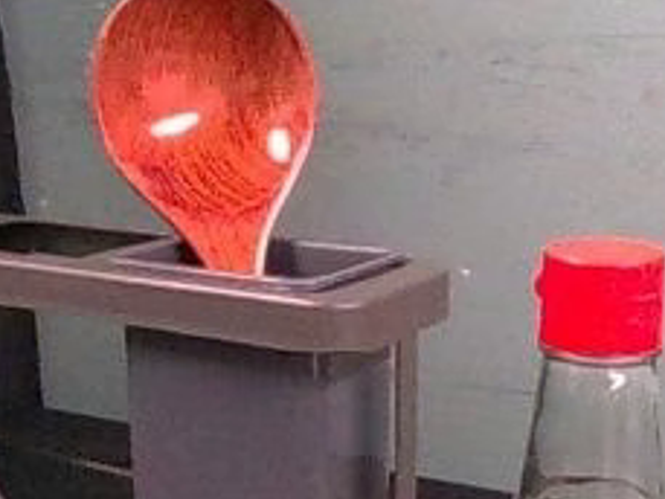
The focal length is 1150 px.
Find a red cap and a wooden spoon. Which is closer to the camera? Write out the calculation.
Red cap: at (599, 285), depth ≈ 25.2 cm
Wooden spoon: at (204, 82), depth ≈ 32.4 cm
Depths: 25.2 < 32.4
Closer: red cap
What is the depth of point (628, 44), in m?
0.781
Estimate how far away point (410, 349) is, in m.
0.280
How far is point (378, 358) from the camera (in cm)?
29.3
